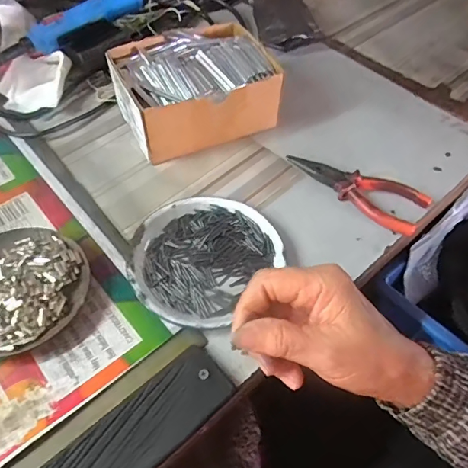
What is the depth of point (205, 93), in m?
0.45
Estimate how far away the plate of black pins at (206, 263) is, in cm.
38.7
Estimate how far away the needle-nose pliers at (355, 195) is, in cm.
43.9
